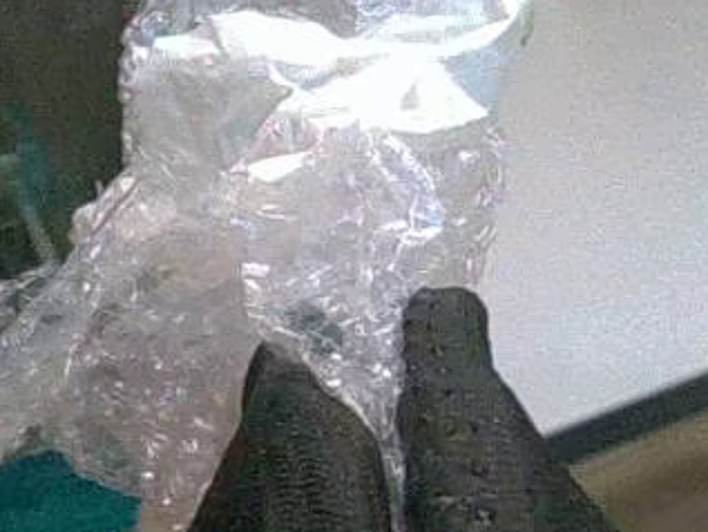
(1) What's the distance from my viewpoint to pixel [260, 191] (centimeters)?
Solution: It's roughly 10.9 centimeters from the lens.
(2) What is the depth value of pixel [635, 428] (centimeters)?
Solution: Roughly 33.9 centimeters from the viewpoint.
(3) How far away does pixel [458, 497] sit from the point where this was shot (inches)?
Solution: I'd say 2.5 inches.
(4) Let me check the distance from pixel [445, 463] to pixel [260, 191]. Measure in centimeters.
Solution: Just about 5.2 centimeters.
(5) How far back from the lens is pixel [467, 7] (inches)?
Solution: It's about 4.8 inches away.
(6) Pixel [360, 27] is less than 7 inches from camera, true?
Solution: yes
